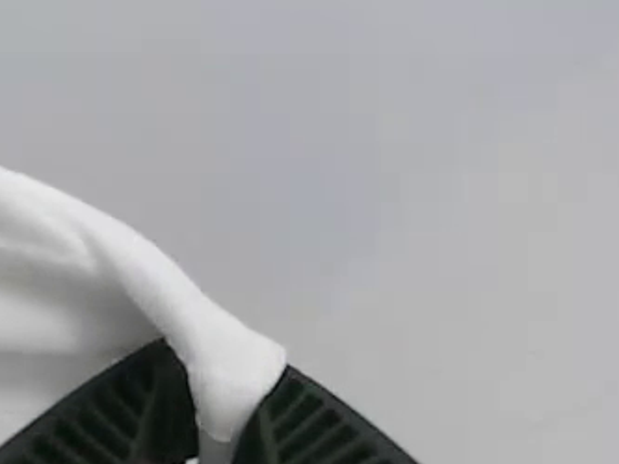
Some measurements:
Let me know the depth of the spot at [614, 6].
[A] 39.0cm
[B] 162.4cm
[C] 331.2cm
[D] 79.6cm
[A] 39.0cm
The spot at [491, 346] — depth?
[A] 120.9cm
[B] 66.2cm
[C] 36.3cm
[D] 220.9cm
[C] 36.3cm
How far is the spot at [534, 23] from me, looking through this camera?
[A] 37.7cm
[B] 68.8cm
[A] 37.7cm
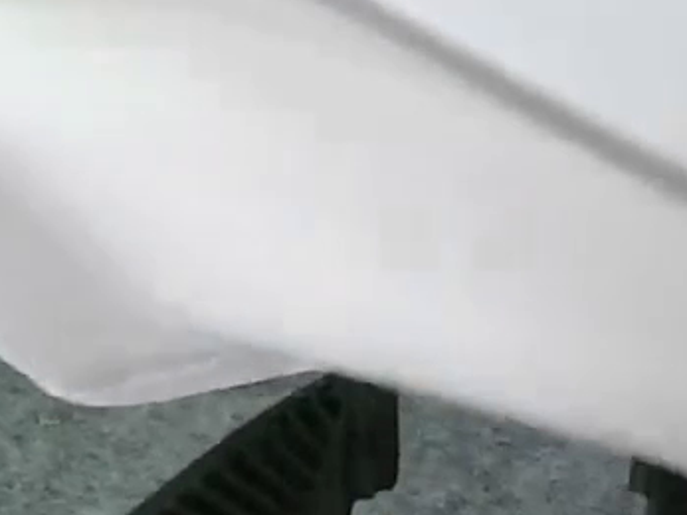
Let me know the depth of the spot at [381, 432].
[A] 12.4cm
[B] 6.2cm
[C] 3.1cm
[D] 1.5cm
[A] 12.4cm
The spot at [214, 411] — depth?
[A] 68.7cm
[B] 14.5cm
[C] 6.7cm
[D] 31.6cm
[B] 14.5cm
How far is the spot at [543, 508] from me, looking through this camera?
[A] 15.1cm
[B] 6.9cm
[A] 15.1cm
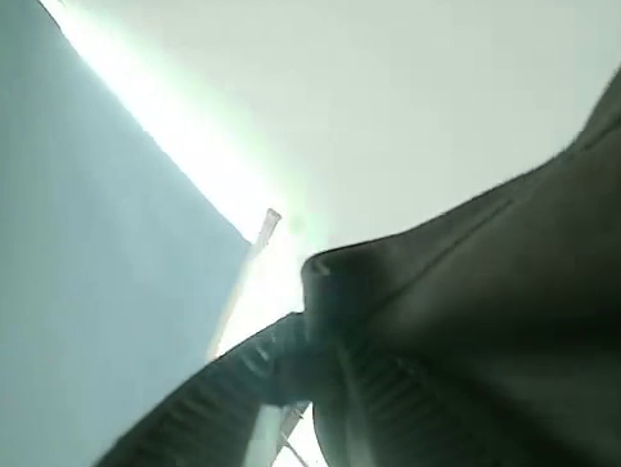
Let me know the depth of the spot at [241, 0].
[A] 71.5cm
[B] 31.5cm
[C] 47.5cm
[A] 71.5cm
The spot at [466, 37] — depth?
[A] 53.4cm
[B] 75.8cm
[C] 26.5cm
[D] 37.6cm
[A] 53.4cm
How far is the spot at [388, 44] from me, looking through this camera?
[A] 103.9cm
[B] 58.8cm
[B] 58.8cm
